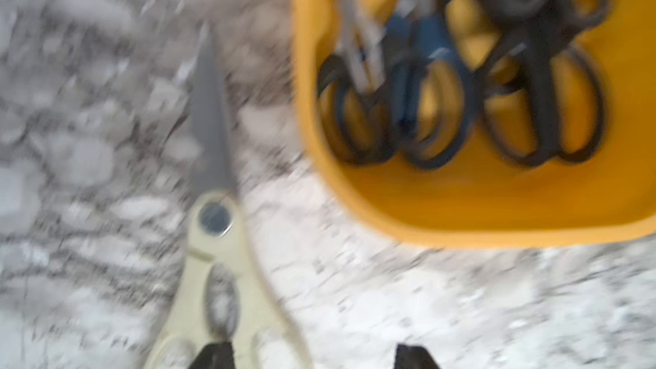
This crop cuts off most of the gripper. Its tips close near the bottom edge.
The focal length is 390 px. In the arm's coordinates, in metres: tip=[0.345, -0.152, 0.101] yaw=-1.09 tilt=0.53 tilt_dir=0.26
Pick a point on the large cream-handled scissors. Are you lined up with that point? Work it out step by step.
Large cream-handled scissors: at (213, 221)
Going straight down, the gripper lands at: (285, 258)
Gap right in the picture: about -0.034 m
Gap up in the picture: about 0.020 m
Picture right, in the arm's axes = (cos(yaw), sin(yaw)) = (cos(-1.09), sin(-1.09)) = (0.462, -0.887)
Picture up, in the arm's axes = (-sin(yaw), cos(yaw)) = (0.887, 0.462)
Move = gap right * picture right + gap up * picture up = -0.034 * (0.462, -0.887) + 0.020 * (0.887, 0.462) = (0.002, 0.039) m
Goal = tip + move = (0.345, -0.152) + (0.002, 0.039) = (0.347, -0.113) m
Length of the move = sqrt(0.002^2 + 0.039^2) = 0.039 m
Lined up (within 0.02 m)? 0.039 >= 0.02, so no
